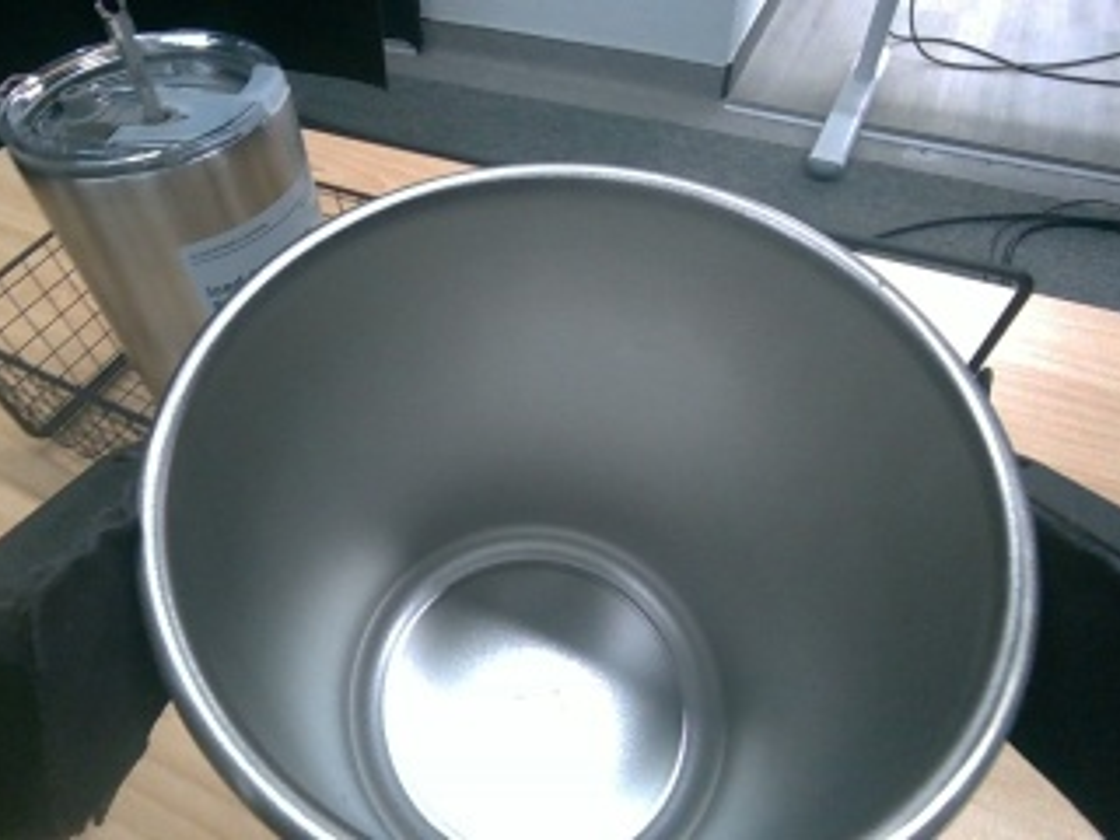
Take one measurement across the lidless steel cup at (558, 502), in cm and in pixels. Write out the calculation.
True size ≈ 8.0 cm
Edge pixels: (141, 502), (1023, 502)
Size in pixels = 1023 − 141 = 882 px
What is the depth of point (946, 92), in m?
1.65
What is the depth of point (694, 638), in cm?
10.8
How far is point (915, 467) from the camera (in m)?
0.08
